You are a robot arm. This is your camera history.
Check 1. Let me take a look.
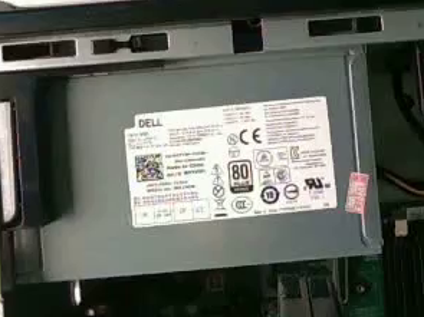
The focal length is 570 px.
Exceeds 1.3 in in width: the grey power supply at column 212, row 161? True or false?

true

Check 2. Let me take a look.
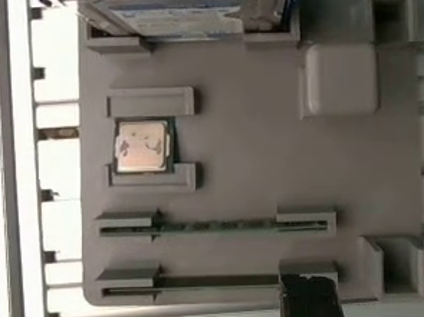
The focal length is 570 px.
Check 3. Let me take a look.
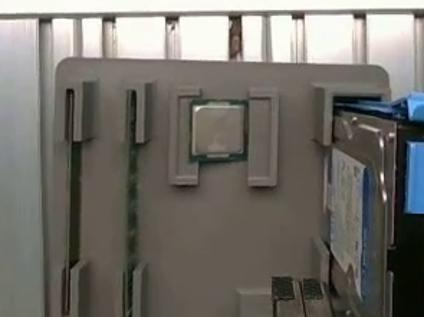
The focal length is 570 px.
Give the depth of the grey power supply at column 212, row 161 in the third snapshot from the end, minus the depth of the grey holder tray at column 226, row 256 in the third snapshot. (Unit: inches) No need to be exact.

-5 in

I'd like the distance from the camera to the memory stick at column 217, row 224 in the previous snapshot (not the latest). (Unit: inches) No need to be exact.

~14 in

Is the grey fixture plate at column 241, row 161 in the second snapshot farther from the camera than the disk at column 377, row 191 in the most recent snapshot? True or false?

true

